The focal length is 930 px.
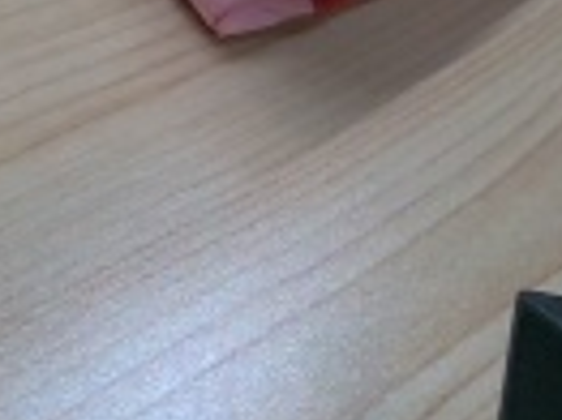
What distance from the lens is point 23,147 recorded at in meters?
0.150

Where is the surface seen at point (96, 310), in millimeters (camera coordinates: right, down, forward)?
(-27, 15, 133)

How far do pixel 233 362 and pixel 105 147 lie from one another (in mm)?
45

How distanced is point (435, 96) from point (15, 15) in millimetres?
81

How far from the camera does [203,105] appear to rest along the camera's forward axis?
168 millimetres

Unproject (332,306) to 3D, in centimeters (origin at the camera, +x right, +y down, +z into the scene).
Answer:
(0.7, 1.5, 14.5)

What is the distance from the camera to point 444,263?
158mm

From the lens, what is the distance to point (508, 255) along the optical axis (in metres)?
0.163

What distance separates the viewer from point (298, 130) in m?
0.170

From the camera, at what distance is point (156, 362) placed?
12.9 centimetres

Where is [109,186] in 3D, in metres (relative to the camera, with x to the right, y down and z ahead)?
(-0.028, -0.004, 0.149)

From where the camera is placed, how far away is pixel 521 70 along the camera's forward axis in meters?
0.200

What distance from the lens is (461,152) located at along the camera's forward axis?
178 millimetres

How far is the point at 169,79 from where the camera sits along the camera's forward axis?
170 mm
